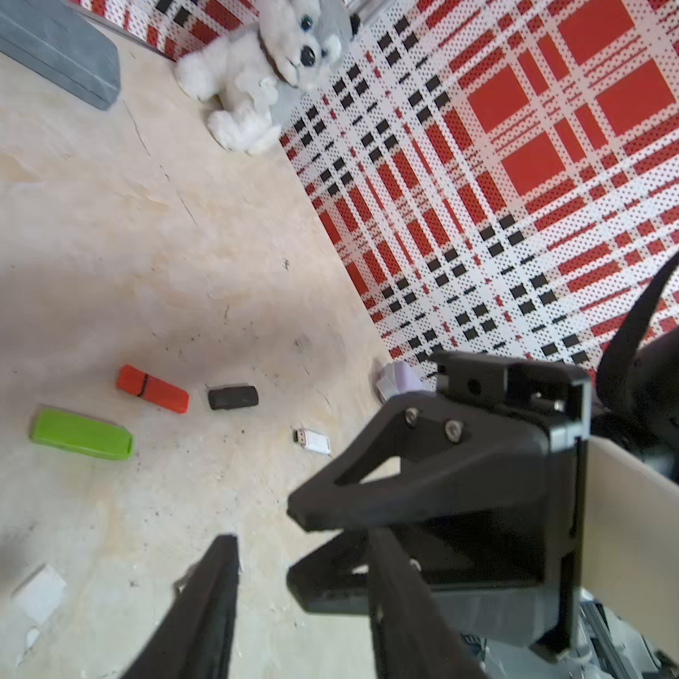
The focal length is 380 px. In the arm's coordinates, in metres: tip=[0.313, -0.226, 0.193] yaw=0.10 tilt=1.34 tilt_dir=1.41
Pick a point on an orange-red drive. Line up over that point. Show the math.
Orange-red drive: pixel (138, 383)
Spot straight below the gripper: (24, 633)
Error right in the picture ≈ 0.009 m
Error up in the picture ≈ 0.140 m
Picture right, in the arm's axes = (cos(yaw), sin(yaw)) = (cos(0.10), sin(0.10)) = (0.995, 0.100)
Picture up, in the arm's axes = (-sin(yaw), cos(yaw)) = (-0.100, 0.995)
Move = error right × picture right + error up × picture up = 0.009 × (0.995, 0.100) + 0.140 × (-0.100, 0.995) = (-0.005, 0.140) m
Goal = tip + move = (0.313, -0.226) + (-0.005, 0.140) = (0.308, -0.086) m
Distance to move = √((-0.005)² + 0.140²) = 0.140 m
Lined up to begin with (within 0.02 m)? 0.140 ≥ 0.02, so no
